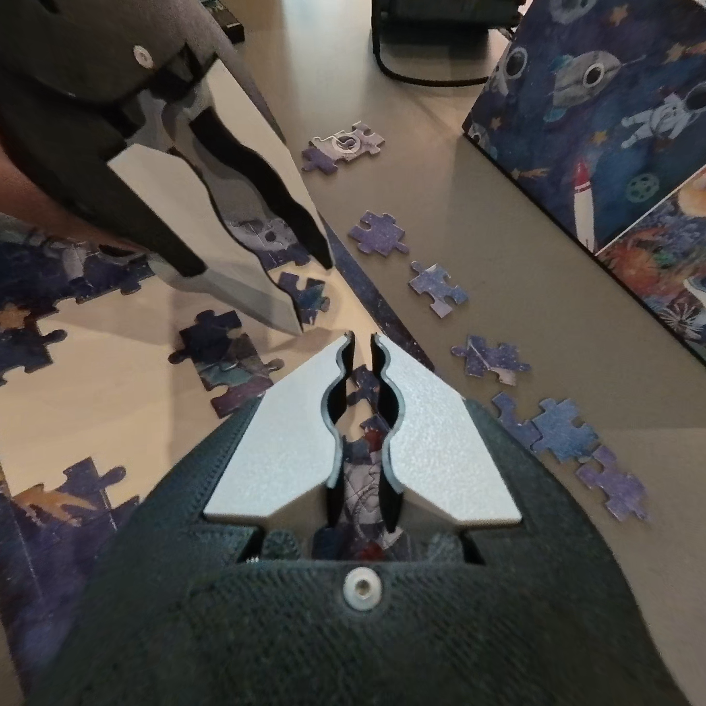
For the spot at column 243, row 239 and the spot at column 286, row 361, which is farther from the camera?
Of the spot at column 243, row 239 and the spot at column 286, row 361, the more remote from the camera is the spot at column 243, row 239.
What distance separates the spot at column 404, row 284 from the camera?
The spot at column 404, row 284 lies at roughly 0.21 m from the camera.
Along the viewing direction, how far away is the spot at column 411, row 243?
From the viewpoint of this photo, the spot at column 411, row 243 is 0.22 m away.
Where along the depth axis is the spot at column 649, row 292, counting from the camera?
From the lens, the spot at column 649, row 292 is about 0.22 m away.
